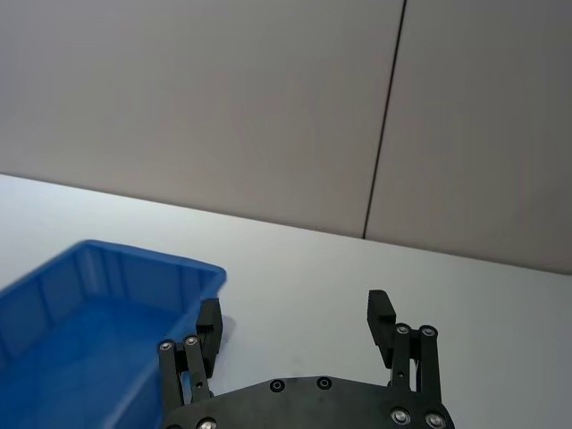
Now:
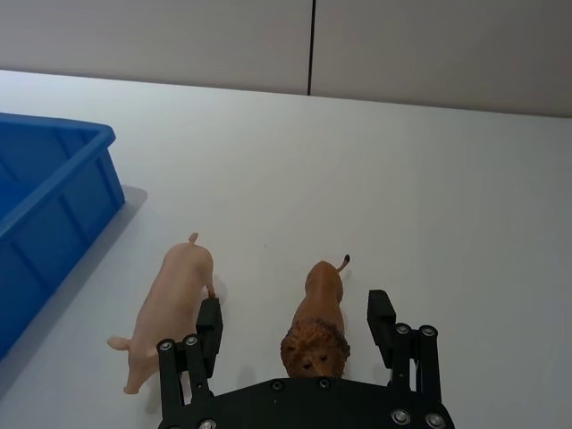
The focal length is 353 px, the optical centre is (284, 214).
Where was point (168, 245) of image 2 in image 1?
[259, 375]
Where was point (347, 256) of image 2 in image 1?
hidden
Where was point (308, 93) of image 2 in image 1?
[364, 237]
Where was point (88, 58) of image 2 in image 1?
[182, 192]
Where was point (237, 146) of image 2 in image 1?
[308, 283]
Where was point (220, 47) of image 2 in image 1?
[293, 195]
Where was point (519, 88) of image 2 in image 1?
[553, 251]
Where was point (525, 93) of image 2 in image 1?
[559, 255]
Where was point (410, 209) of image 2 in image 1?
[469, 360]
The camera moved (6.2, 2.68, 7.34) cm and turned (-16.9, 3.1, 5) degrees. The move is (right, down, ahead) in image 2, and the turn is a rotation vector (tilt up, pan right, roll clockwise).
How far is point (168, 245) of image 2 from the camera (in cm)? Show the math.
Same point in image 1: (259, 375)
Lens distortion: small
With the camera's turn undone = (259, 375) rotated by (16.9, -3.1, -5) degrees = (251, 264)
Shift in x = 251 - 168 = 83 px
Pixels from centre = 251 - 284 = -33 px
Depth = (focal length * move right - pixels from centre * move ahead) / shift = (353 * 6.2 - (-33) * 7.34) / 83 = (2188.6 - (-242.22)) / 83 = 2430.82 / 83 = 29.3 cm
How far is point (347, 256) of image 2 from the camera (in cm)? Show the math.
Same point in image 1: hidden, so can't triangulate
Depth: about 27.9 cm
